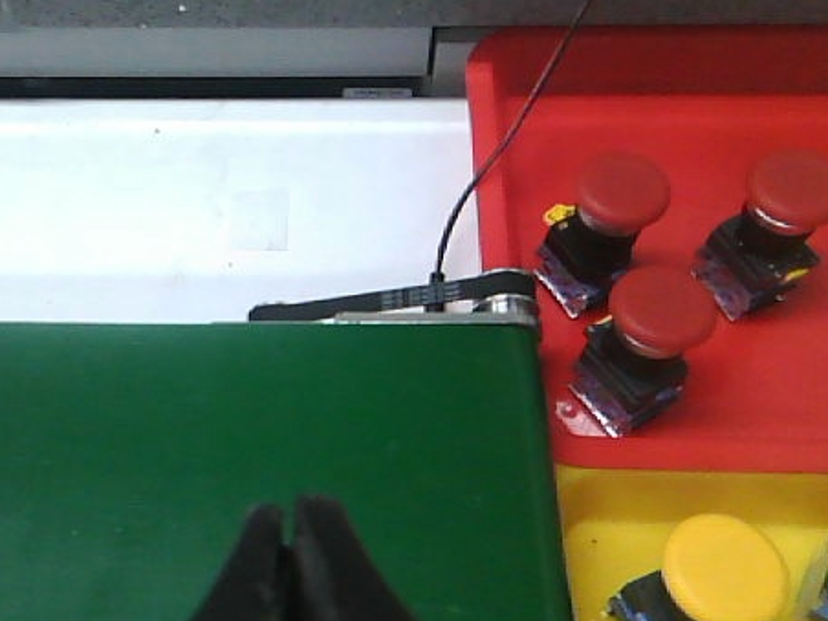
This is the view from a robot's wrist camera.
The real-world width of the red cap near column 662, row 310 is close to 34 millimeters.
The yellow button near column 726, row 577 lies at roughly 276 millimeters from the camera.
The distance from the yellow button near column 726, row 577 to the red tray near column 698, row 99 is 298 millimeters.
